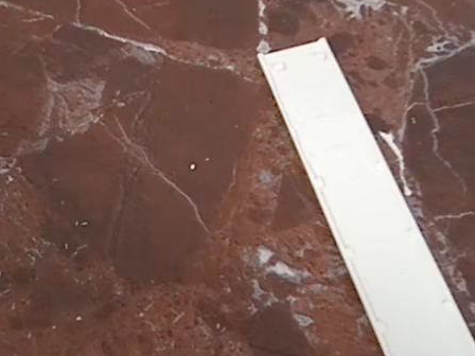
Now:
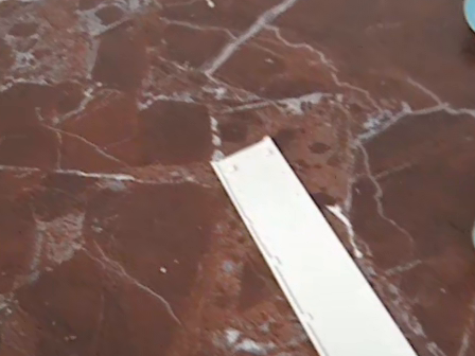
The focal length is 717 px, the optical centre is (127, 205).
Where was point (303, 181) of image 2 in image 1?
[358, 98]
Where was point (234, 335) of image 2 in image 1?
[267, 255]
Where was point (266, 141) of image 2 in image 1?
[320, 42]
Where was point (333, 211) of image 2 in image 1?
[386, 138]
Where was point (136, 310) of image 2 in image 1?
[158, 206]
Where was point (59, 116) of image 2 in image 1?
out of view
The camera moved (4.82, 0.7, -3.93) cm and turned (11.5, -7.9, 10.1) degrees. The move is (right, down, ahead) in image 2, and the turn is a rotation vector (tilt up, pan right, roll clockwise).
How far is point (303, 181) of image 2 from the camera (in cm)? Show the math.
Match in image 1: (358, 98)
Lens distortion: small, but non-square pixels can throw off triangulation
Estimated depth ~ 31.2 cm
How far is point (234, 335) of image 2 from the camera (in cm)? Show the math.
Match in image 1: (267, 255)
Lens distortion: small, but non-square pixels can throw off triangulation
Estimated depth ~ 27.6 cm
